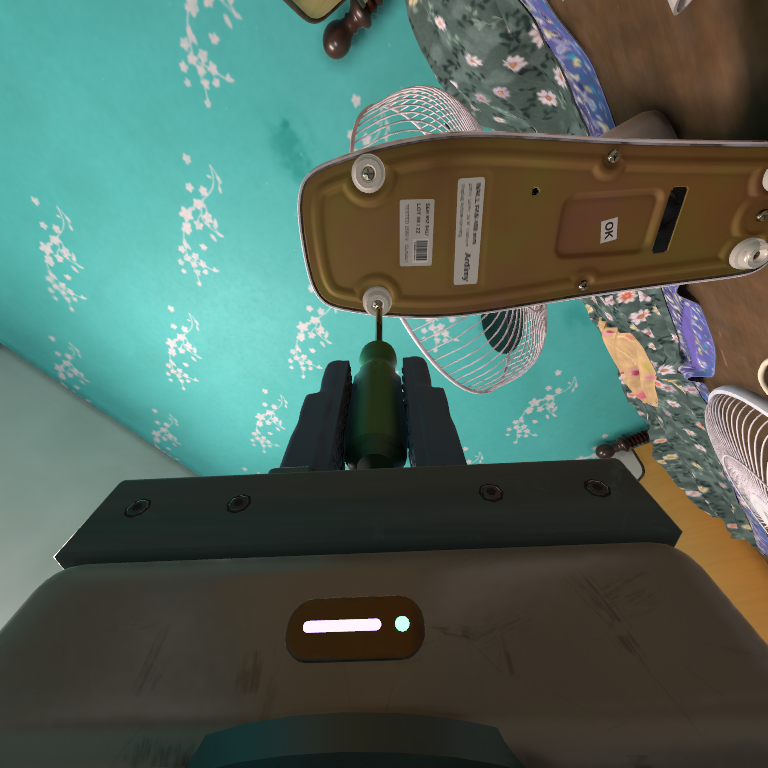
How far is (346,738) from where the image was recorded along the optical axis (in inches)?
1.39

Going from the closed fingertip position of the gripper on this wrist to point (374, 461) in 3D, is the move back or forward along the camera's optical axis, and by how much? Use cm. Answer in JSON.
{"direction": "back", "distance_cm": 5.2}

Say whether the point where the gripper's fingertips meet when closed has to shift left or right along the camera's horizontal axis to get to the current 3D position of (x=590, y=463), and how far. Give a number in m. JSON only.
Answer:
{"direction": "right", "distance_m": 0.047}

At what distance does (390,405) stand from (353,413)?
0.048 feet

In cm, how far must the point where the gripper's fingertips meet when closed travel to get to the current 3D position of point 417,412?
4.9

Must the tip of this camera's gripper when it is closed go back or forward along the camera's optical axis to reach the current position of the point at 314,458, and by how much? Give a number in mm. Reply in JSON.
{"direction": "back", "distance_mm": 64}

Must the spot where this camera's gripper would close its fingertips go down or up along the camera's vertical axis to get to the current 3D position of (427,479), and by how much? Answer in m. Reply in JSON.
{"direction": "down", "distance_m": 0.023}

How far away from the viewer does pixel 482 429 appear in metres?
1.730

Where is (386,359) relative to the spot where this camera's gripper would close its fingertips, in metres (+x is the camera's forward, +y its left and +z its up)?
(0.005, -0.004, 0.009)

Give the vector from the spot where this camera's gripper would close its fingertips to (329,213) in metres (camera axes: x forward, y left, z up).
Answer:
(0.089, 0.036, 0.120)

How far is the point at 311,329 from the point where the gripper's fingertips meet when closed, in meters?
1.378

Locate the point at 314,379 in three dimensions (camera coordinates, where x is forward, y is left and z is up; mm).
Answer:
(1638, 324, 21)

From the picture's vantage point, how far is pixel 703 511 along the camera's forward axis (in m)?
1.281

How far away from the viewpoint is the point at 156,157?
3.826ft

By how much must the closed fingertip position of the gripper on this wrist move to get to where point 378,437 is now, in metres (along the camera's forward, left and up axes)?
(-0.052, -0.001, -0.020)

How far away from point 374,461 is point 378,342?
0.263 ft

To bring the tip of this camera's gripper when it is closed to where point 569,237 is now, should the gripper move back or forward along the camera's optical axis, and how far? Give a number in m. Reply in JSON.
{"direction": "forward", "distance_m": 0.105}

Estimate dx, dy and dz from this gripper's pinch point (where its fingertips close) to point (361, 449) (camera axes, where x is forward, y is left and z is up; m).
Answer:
(-0.052, 0.004, -0.024)

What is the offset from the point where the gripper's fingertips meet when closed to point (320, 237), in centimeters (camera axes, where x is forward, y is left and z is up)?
(9.5, 4.4, 10.5)

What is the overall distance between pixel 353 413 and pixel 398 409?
17mm
